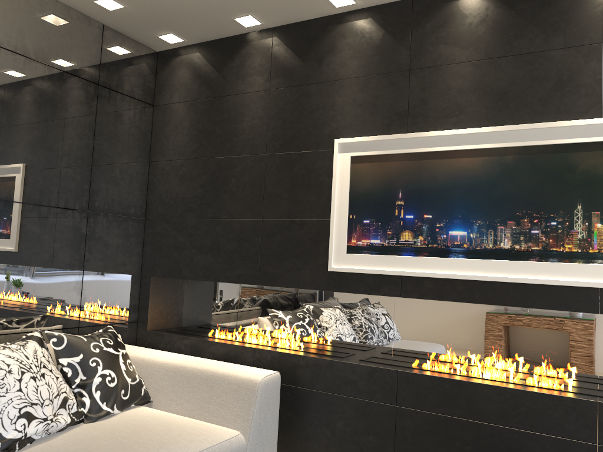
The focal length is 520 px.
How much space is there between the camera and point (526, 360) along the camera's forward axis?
8.99ft

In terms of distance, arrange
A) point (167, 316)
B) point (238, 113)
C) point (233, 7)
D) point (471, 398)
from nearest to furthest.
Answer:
1. point (471, 398)
2. point (233, 7)
3. point (238, 113)
4. point (167, 316)

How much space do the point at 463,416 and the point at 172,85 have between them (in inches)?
119

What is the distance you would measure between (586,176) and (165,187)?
108 inches

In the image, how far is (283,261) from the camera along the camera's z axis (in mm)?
3327

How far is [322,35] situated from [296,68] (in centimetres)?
27

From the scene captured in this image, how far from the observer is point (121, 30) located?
3719 millimetres

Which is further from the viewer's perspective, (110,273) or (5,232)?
(110,273)

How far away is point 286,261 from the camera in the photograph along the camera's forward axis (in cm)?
331

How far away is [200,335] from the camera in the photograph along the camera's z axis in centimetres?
375

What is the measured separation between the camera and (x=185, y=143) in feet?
12.6

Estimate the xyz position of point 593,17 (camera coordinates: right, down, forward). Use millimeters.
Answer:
(1434, -1024, 2561)

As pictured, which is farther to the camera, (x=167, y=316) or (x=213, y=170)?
(x=167, y=316)

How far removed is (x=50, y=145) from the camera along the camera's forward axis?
3284mm

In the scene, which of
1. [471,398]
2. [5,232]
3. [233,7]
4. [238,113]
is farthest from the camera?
[238,113]

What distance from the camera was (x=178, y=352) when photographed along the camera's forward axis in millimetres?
3692

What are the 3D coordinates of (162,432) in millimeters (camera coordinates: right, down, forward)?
(-682, 1017, 2567)

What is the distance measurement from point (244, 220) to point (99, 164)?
1.09m

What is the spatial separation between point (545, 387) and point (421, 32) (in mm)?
2035

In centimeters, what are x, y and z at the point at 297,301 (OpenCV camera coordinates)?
(-3, 53, 368)

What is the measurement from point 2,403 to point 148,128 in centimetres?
230

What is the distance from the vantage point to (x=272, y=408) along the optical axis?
117 inches

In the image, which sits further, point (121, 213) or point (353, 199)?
point (121, 213)
